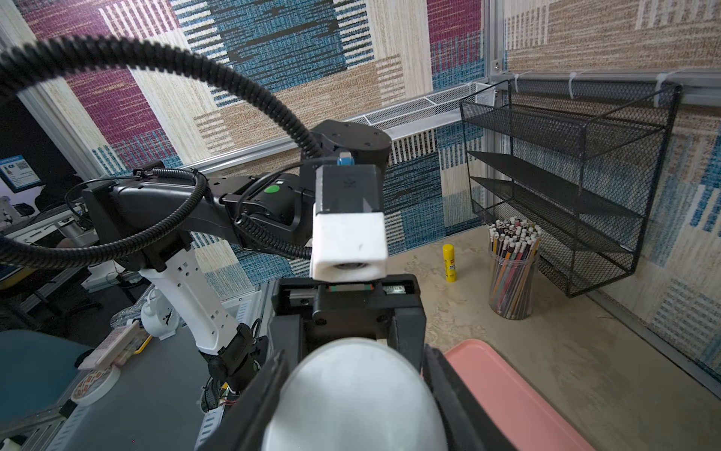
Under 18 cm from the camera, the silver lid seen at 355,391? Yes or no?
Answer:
Yes.
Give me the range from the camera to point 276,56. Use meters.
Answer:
Somewhere near 0.584 m.
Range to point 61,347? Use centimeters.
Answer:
About 98.1 cm from the camera.
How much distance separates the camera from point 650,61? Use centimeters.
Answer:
It's about 36.4 cm away.
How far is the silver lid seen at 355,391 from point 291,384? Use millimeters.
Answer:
roughly 24 mm
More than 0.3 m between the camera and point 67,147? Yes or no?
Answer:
Yes.
